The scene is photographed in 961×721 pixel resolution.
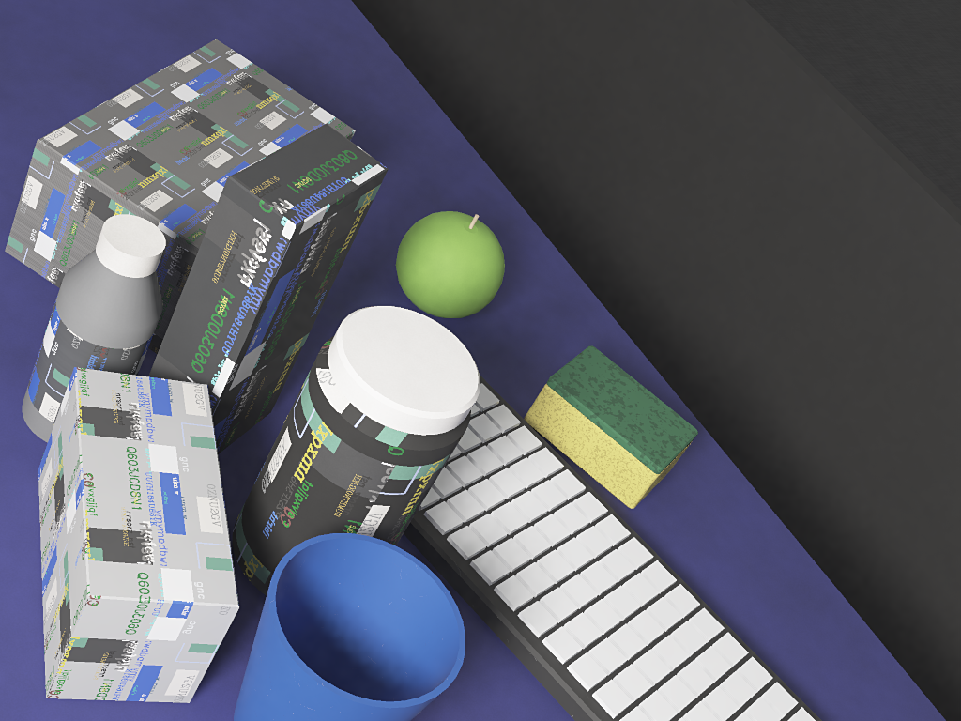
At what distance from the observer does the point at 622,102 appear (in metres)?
1.336

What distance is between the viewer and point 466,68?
148.3 centimetres

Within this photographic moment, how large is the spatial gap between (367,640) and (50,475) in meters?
0.171

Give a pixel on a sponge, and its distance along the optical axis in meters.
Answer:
(610, 425), 0.889 meters

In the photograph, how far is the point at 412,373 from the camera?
66.7 cm

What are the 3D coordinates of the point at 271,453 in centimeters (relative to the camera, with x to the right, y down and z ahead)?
(-10.1, 4.5, 71.3)

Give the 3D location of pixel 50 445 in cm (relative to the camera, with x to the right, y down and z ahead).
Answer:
(-20.9, 4.1, 71.5)

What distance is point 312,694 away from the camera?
60.6 centimetres

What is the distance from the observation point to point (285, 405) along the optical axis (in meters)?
0.842

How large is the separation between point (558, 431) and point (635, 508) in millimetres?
67

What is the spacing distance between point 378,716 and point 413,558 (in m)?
0.084

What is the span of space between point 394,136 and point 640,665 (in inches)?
18.66

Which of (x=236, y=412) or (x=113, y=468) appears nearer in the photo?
(x=113, y=468)

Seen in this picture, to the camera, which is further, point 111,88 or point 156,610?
point 111,88

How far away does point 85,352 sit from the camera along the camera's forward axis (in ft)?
2.325

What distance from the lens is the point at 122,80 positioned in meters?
1.001

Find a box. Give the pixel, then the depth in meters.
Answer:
(132, 541), 0.630 meters

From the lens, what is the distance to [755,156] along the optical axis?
1.235 meters

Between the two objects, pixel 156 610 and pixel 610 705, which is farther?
pixel 610 705
